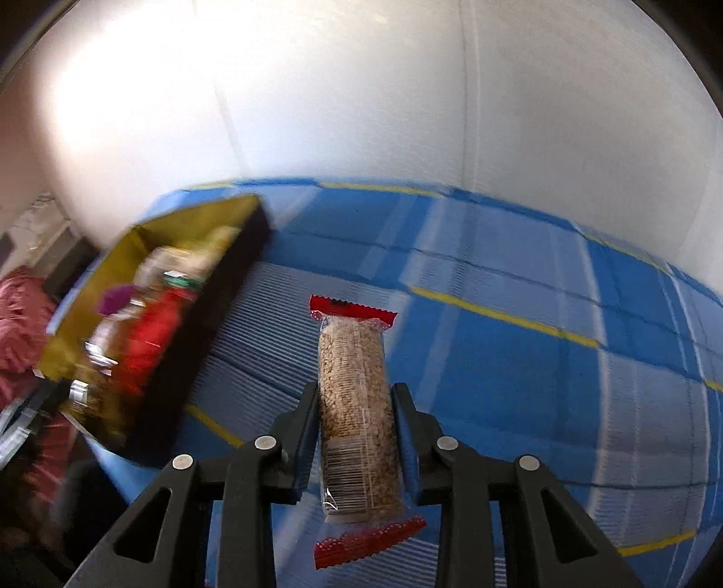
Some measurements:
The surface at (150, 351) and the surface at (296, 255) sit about 17.0 cm from each other.
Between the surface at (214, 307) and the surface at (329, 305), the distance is 13.0 cm.
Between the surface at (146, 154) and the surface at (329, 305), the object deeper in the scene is the surface at (146, 154).
